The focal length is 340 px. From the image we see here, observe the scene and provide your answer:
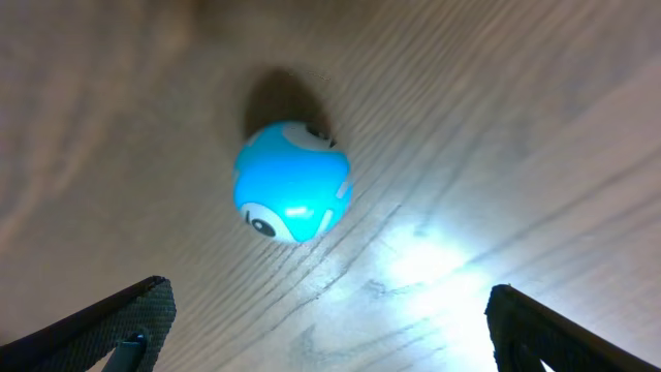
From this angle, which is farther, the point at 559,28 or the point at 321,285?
the point at 321,285

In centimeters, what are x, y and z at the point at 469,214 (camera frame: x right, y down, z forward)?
(8.8, 1.9, 20.7)

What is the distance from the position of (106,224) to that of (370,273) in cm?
17.2

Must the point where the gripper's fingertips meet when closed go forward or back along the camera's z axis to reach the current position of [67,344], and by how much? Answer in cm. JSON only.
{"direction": "back", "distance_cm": 3.2}

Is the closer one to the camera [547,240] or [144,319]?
[144,319]

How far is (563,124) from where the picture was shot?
7.41 inches

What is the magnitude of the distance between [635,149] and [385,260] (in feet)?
0.52

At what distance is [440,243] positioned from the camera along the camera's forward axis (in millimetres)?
215

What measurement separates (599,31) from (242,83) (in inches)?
7.45

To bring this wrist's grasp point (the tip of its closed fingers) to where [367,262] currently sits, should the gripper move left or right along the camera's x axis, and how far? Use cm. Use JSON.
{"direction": "right", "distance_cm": 2.6}

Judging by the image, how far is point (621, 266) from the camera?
8.64 inches

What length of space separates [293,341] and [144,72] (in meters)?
0.20

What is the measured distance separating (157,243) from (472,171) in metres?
0.20

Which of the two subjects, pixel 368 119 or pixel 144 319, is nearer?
pixel 144 319

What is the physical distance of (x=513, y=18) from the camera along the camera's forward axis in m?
0.17

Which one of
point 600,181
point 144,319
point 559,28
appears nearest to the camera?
point 144,319

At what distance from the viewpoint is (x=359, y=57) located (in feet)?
0.58

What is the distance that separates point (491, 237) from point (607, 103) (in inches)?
3.86

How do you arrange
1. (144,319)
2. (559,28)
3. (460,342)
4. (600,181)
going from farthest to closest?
(460,342) > (600,181) > (559,28) > (144,319)

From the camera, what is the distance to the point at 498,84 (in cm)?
18.1

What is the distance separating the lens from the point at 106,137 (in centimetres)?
19.2

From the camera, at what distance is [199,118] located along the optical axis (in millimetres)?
188

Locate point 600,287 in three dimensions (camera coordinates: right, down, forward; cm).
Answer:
(18.6, 7.0, 22.6)

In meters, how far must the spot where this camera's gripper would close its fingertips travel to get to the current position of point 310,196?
0.06

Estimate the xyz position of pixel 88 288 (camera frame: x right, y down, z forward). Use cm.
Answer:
(-16.4, 7.1, 22.7)

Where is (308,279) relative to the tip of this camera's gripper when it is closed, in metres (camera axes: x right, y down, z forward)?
(-0.013, 0.029, 0.129)

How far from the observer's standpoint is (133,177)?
200 millimetres
